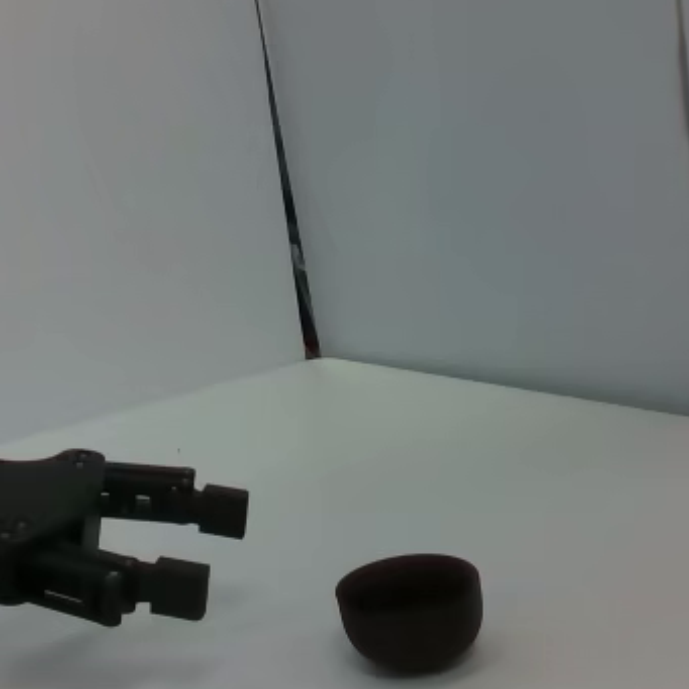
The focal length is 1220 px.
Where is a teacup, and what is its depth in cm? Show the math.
Location: (409, 613)
Edges: (344, 625), (482, 605)
Size in pixels = sqrt((482 - 344)**2 + (625 - 605)**2) = 139 px
Real size ~ 4.9 cm
Distance from the camera = focal length * real size / size in pixels = 1220 * 4.9 / 139 = 43.0 cm
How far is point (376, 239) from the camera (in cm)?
88.4
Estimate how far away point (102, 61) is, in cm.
86.3
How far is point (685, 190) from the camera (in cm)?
64.7
